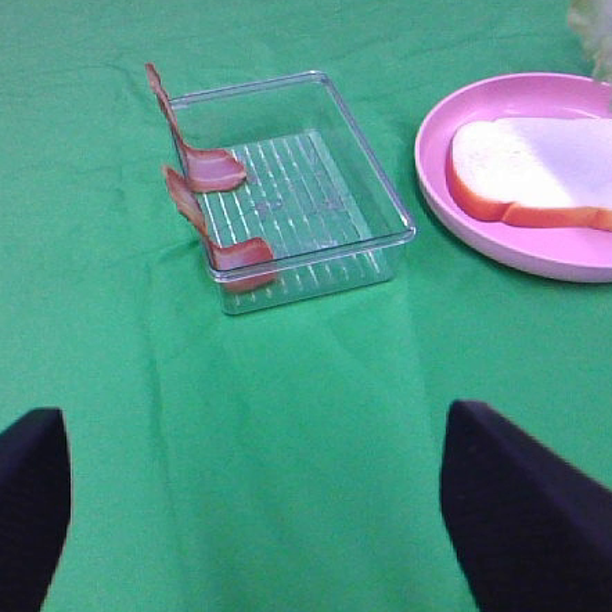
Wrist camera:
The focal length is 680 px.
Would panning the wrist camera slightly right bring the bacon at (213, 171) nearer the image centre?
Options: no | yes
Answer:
no
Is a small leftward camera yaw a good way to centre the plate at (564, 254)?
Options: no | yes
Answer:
no
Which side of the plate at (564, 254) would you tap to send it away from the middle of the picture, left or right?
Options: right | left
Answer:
left
